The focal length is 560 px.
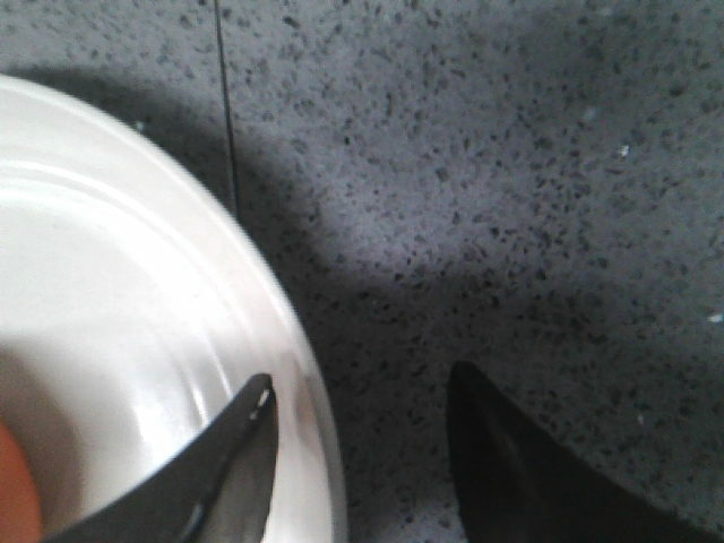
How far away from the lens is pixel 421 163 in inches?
5.51

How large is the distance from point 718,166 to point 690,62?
1.00 inches

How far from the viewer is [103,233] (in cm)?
14.7

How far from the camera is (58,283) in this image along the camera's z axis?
0.151 m

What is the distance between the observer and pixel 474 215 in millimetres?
138

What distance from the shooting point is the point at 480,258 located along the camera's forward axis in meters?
0.138

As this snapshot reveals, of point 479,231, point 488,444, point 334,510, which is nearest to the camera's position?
point 488,444

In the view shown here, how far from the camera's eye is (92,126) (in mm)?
124

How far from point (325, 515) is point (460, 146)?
0.297 feet

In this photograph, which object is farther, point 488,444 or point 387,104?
point 387,104

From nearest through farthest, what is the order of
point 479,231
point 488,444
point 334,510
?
point 488,444 < point 334,510 < point 479,231

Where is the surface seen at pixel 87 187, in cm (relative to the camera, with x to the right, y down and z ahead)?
(-6.9, -1.8, 14.2)

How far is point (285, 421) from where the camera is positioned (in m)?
0.128

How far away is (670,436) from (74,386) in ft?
0.497

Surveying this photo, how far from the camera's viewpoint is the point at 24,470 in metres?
0.136

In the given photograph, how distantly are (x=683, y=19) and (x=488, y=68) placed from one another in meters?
0.046

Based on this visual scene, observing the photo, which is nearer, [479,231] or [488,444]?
[488,444]

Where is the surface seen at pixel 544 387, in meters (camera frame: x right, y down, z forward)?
(0.045, 0.031, 0.136)

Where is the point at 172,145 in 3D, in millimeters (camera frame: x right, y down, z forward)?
(-50, -30, 149)

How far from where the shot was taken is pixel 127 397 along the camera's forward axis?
14.9cm

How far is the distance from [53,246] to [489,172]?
11.6 cm

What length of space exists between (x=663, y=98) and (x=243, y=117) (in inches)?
4.05
